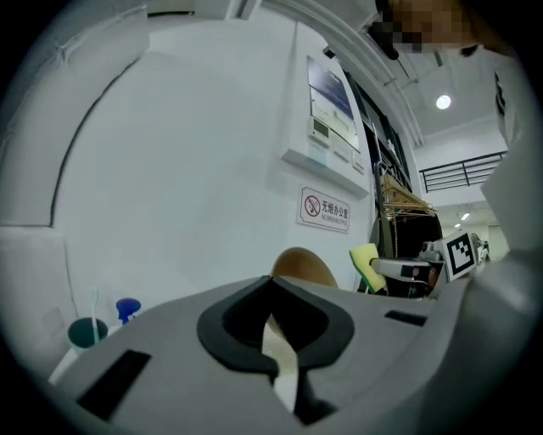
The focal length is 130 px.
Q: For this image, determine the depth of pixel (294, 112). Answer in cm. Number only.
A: 33.6
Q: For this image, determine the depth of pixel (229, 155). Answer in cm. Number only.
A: 28.9
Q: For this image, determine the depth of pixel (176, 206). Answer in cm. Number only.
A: 23.3
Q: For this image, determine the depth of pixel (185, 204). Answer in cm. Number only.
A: 24.1
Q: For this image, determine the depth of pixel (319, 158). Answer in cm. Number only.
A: 35.3
